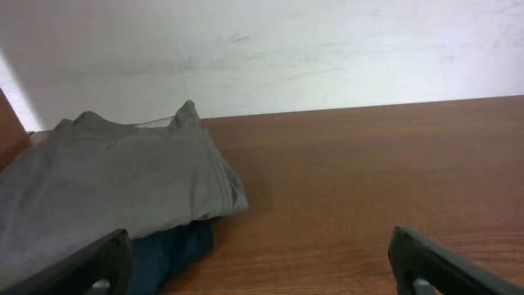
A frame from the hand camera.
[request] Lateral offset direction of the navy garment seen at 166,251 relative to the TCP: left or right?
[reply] Left for the navy garment.
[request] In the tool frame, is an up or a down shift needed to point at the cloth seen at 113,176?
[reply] Shift down.
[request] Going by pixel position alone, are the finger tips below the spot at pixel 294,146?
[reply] Yes.
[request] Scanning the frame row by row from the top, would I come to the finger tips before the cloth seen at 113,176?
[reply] No.
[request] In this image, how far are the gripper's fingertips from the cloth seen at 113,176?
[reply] Around 24.2 centimetres to the cloth seen at 113,176.
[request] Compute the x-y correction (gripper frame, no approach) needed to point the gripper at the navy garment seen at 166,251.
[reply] Move 9.1 centimetres left and 12.6 centimetres down.
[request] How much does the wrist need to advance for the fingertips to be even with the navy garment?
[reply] 11.1 centimetres ahead.
